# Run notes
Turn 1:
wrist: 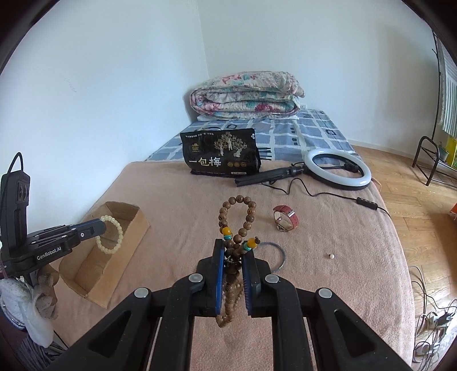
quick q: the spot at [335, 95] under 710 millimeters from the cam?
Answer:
No
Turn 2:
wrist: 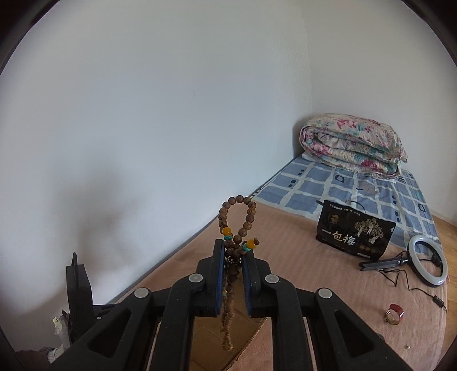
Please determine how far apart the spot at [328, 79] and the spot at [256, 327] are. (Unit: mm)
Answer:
Approximately 1638 millimeters
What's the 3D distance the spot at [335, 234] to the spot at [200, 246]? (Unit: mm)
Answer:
Approximately 412 millimeters
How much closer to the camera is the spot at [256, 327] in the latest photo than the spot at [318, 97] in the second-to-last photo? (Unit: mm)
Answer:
897 millimeters
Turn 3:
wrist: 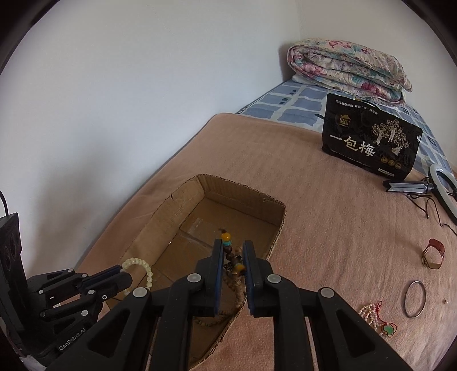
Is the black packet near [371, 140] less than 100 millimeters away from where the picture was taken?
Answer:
No
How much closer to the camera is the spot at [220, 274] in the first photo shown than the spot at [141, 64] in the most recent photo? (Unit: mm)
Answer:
189 millimeters
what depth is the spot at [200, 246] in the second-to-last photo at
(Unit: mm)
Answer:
Approximately 533 millimeters
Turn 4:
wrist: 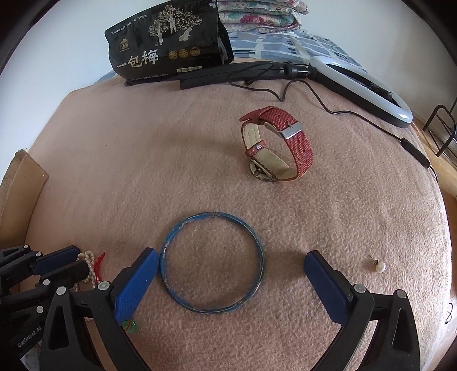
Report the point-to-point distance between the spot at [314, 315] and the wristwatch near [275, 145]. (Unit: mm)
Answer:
Approximately 144 millimeters
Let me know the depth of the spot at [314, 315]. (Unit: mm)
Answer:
Approximately 87 millimeters
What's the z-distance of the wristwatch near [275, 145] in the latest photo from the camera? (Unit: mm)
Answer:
Approximately 155 millimeters
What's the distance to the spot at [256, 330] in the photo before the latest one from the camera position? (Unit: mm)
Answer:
Approximately 184 millimeters
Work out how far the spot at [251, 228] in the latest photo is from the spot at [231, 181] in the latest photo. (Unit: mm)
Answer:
Approximately 43 millimeters
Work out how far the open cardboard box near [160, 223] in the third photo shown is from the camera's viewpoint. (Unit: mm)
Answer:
Approximately 267 millimeters
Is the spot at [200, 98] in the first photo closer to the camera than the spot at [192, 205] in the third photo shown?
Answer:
No
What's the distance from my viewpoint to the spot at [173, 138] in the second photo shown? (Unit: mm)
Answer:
Approximately 428 millimeters
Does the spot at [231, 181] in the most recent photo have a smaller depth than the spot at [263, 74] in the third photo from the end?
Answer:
Yes
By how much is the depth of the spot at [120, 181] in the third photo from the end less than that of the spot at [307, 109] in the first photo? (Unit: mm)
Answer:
896 millimeters
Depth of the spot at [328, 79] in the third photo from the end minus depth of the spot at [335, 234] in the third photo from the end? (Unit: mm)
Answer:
Approximately 593 millimeters
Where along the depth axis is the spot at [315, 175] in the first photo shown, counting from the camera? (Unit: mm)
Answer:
Approximately 489 millimeters
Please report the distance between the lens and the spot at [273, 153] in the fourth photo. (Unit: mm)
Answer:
Approximately 145 millimeters
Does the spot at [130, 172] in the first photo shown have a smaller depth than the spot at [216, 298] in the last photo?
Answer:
No
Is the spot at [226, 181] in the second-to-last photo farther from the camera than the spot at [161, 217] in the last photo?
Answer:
Yes
